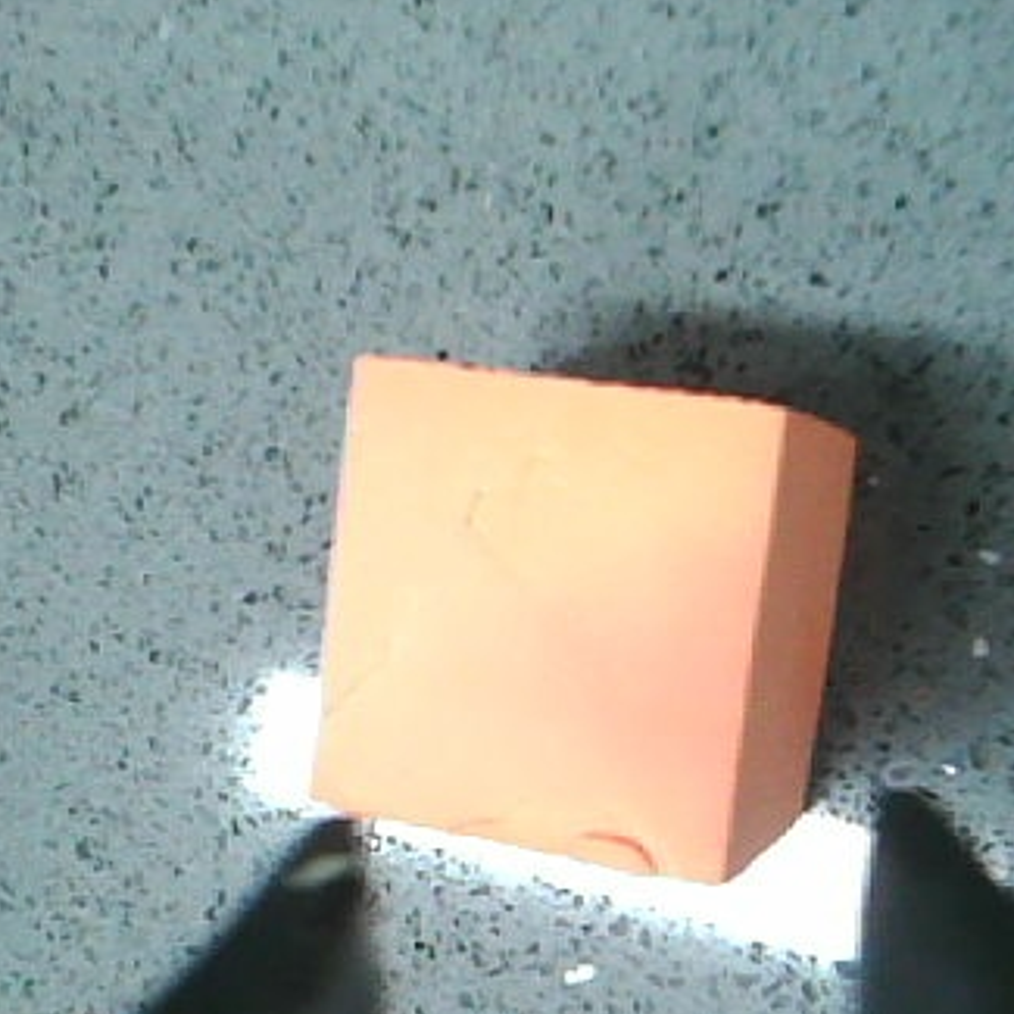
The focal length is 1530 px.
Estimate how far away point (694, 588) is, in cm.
19.1
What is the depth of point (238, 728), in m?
0.277
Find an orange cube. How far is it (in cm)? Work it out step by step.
Pixel: (588, 575)
Edges: (554, 851), (607, 386)
Span in pixels = sqrt((607 - 554)**2 + (851 - 386)**2) = 468 px
True span ~ 6.0 cm
Distance = focal length * true span / span in pixels = 1530 * 6.0 / 468 = 19.6 cm
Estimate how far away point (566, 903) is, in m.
0.258
